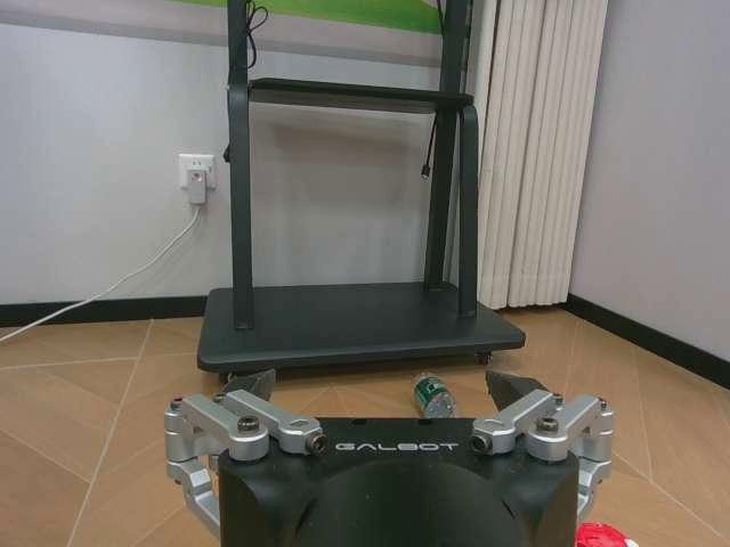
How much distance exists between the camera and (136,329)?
1.113 m

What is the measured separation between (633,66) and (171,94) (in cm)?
116.7

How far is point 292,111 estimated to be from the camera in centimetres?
115.2

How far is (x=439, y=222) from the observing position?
1206 millimetres

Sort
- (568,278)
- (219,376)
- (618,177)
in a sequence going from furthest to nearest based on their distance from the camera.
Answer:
(568,278) > (618,177) > (219,376)

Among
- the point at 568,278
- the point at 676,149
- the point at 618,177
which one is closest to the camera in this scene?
the point at 676,149

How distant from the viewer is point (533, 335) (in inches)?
47.38

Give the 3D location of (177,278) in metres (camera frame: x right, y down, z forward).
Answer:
(-0.484, 0.005, 1.183)

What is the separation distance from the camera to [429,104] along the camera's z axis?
999mm

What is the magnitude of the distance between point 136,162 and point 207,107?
0.715ft

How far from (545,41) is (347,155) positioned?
589mm

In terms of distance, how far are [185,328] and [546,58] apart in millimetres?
1169

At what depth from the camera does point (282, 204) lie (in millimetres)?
1211

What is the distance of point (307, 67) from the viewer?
1.136m

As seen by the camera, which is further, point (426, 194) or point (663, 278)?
point (426, 194)

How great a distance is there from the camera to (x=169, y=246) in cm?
115.4

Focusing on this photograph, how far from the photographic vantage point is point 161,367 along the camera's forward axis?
0.942 m

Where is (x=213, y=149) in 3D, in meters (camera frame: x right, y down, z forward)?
(-0.367, -0.321, 1.124)

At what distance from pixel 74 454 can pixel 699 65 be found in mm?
1446

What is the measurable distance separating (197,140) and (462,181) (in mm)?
656

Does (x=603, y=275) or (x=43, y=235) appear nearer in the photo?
(x=43, y=235)

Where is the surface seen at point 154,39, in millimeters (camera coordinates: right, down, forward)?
(-473, -550, 1023)

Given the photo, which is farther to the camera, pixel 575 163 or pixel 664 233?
pixel 575 163
